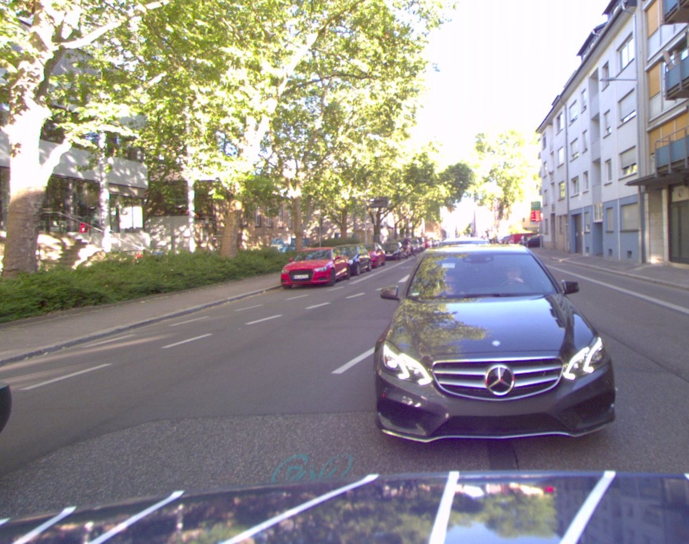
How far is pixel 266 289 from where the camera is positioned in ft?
58.4

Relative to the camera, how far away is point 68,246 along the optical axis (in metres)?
22.7

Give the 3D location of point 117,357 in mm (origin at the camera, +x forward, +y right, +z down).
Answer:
(8581, -3433, 1329)

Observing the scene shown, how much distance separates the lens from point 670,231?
16.2m

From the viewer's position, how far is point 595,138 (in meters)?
26.3

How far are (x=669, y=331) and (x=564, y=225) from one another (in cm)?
3141

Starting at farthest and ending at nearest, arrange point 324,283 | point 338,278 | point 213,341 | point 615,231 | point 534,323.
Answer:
point 615,231 → point 338,278 → point 324,283 → point 213,341 → point 534,323

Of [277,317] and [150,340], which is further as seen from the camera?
[277,317]

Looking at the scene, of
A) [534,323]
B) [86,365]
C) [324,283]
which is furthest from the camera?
[324,283]

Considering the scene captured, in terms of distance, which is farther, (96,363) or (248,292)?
(248,292)

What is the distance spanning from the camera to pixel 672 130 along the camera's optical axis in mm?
15744

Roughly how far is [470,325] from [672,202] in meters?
17.6

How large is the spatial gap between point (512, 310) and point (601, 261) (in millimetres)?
22347

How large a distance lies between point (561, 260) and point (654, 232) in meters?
8.80

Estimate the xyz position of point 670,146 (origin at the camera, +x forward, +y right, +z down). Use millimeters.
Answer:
(15959, 13217, -5103)

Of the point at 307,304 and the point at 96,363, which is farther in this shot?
the point at 307,304

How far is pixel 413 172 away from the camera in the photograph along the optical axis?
117ft

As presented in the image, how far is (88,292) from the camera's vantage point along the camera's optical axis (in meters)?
13.0

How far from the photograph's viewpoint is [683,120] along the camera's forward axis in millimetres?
14814

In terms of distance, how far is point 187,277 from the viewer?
654 inches

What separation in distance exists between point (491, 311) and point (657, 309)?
7.36 m

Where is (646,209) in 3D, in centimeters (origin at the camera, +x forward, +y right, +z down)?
(1826, 1374, -276)

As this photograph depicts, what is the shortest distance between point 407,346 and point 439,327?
503 mm
